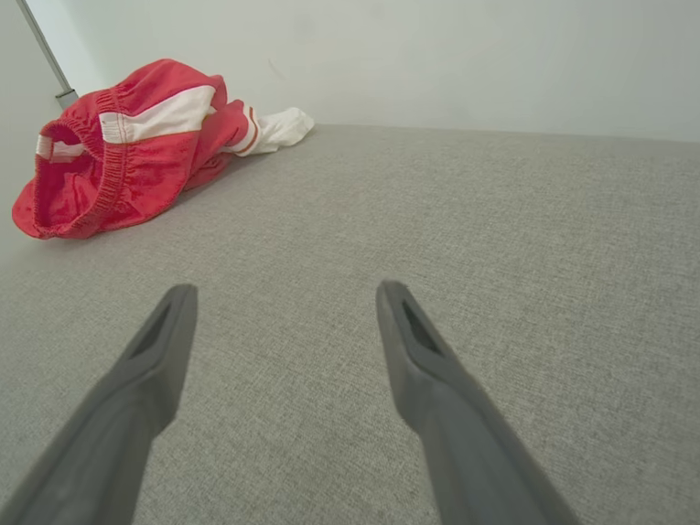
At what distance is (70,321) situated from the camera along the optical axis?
0.961 feet

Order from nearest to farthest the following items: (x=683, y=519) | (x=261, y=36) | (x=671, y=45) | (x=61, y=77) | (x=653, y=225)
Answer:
(x=683, y=519)
(x=653, y=225)
(x=671, y=45)
(x=261, y=36)
(x=61, y=77)

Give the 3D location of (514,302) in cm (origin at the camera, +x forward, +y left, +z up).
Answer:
(21.7, -7.7, -1.9)

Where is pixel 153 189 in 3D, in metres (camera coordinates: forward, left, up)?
(0.379, 0.172, 0.064)

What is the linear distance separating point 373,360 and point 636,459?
0.102 meters

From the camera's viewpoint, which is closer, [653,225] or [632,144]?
[653,225]

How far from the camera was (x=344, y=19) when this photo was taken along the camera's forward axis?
0.605 m

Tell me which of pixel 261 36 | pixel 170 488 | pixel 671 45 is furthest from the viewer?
pixel 261 36

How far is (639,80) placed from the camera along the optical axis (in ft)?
1.550

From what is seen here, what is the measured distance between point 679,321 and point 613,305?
0.94 inches

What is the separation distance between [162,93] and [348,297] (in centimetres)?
26.3

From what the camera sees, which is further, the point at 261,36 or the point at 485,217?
the point at 261,36

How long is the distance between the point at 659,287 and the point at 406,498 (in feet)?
0.479

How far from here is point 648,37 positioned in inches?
17.67

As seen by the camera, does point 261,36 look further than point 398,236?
Yes

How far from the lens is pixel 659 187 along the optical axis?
0.903 ft

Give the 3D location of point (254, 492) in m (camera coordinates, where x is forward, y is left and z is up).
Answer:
(0.172, 0.038, -0.093)

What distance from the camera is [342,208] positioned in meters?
0.321

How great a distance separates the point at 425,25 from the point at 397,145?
0.782 feet

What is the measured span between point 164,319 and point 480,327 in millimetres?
154

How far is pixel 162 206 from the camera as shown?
15.03 inches

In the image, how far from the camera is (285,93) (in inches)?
28.67

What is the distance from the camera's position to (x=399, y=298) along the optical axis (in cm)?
10.4
